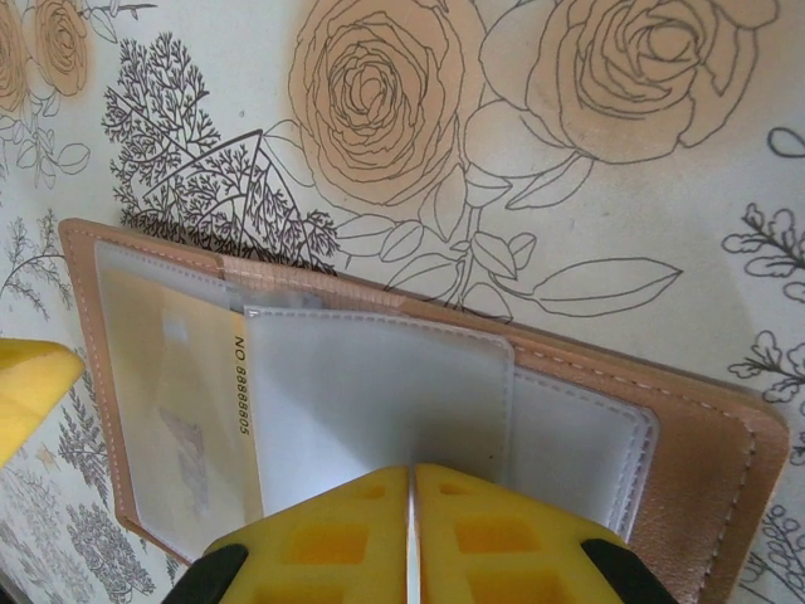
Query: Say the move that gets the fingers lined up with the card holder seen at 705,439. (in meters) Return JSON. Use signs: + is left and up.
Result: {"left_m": -0.040, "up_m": 0.026}
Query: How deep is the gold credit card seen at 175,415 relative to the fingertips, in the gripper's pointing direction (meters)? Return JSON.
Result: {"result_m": 0.043}
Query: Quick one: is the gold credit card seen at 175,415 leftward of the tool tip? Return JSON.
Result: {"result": true}
